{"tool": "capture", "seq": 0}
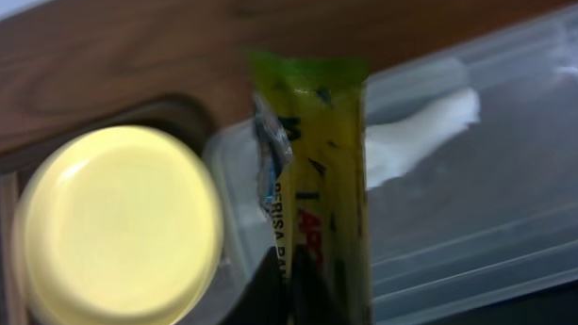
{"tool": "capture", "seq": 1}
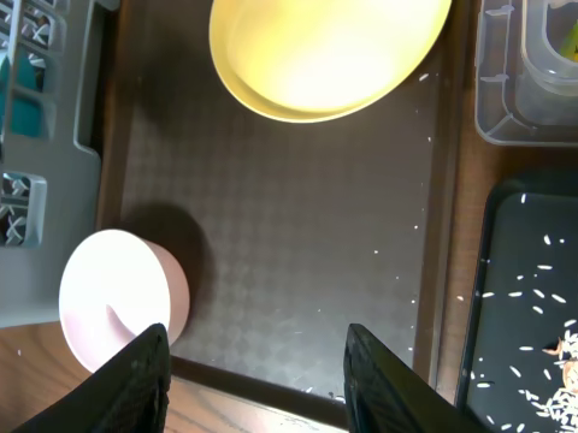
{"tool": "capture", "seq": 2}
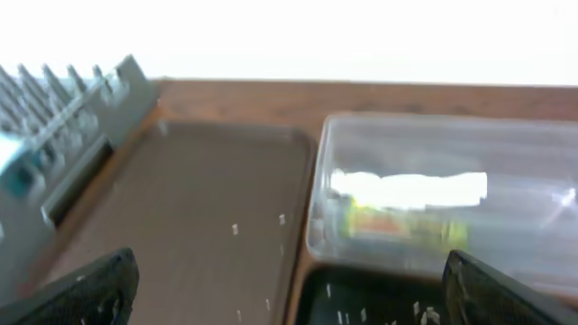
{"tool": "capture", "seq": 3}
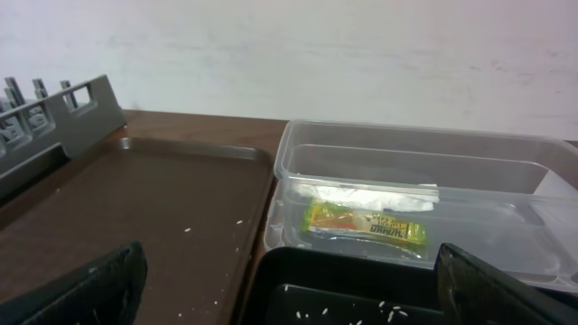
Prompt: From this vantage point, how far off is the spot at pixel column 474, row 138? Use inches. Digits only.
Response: 13.7

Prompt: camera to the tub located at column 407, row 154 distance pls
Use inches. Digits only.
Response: 14.5

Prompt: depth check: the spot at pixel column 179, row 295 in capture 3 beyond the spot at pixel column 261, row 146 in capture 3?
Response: No

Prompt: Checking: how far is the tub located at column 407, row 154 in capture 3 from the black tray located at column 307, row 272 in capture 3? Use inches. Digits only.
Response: 7.9

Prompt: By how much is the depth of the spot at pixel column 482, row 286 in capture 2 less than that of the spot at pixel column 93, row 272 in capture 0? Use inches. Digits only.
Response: 7.9

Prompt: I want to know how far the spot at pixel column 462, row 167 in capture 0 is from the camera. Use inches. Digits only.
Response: 10.3

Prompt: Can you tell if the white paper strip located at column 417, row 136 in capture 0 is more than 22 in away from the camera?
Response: No

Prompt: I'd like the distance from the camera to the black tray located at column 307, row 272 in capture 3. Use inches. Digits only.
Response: 10.5

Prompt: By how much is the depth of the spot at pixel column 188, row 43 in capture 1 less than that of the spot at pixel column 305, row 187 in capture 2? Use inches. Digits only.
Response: 2.6

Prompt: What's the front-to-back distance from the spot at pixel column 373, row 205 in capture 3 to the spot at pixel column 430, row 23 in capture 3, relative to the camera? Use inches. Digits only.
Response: 6.1

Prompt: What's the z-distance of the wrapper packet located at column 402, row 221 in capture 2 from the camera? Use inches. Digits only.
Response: 13.7

